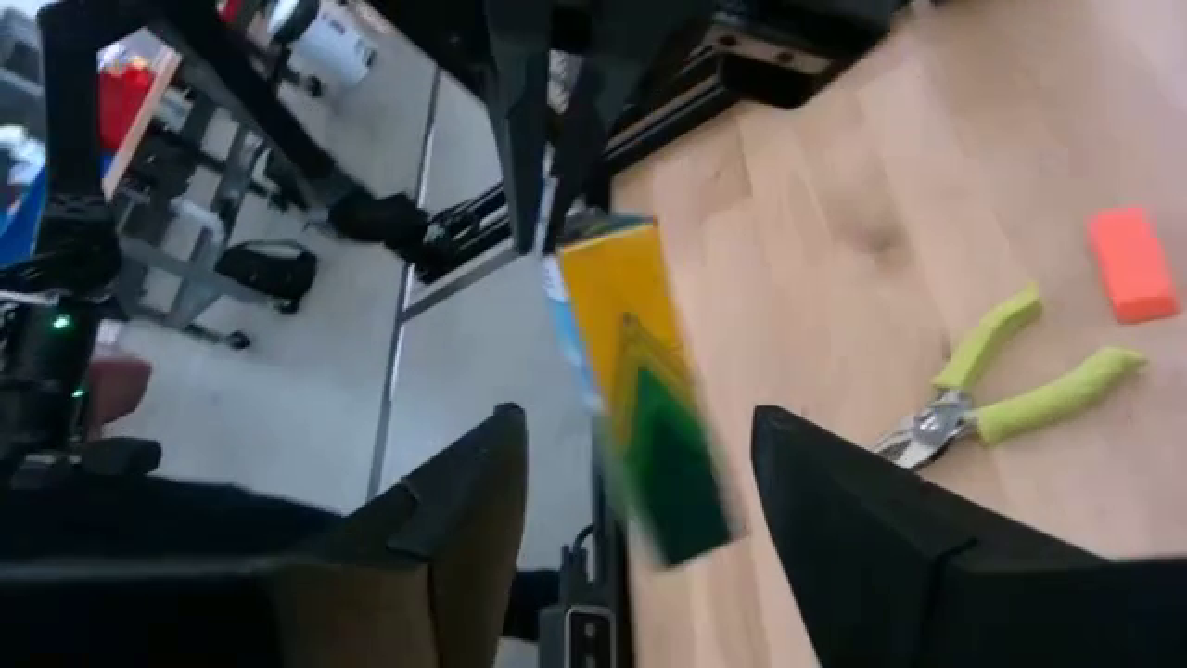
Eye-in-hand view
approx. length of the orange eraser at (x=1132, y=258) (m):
0.06
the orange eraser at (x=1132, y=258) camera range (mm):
294
